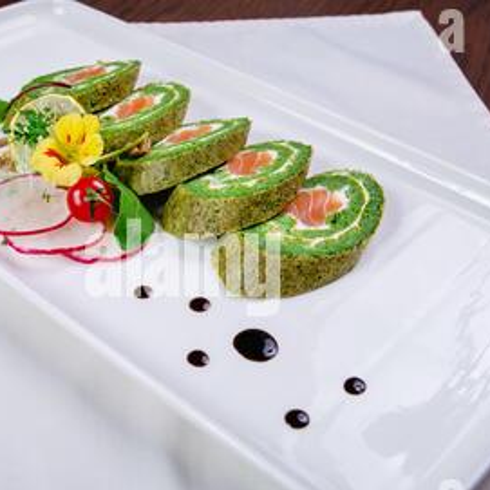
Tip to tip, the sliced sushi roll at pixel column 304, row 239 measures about 2.8 inches.
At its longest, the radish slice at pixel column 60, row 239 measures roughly 1.5 inches.
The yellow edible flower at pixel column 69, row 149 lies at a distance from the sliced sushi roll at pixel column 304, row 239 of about 4.2 inches.
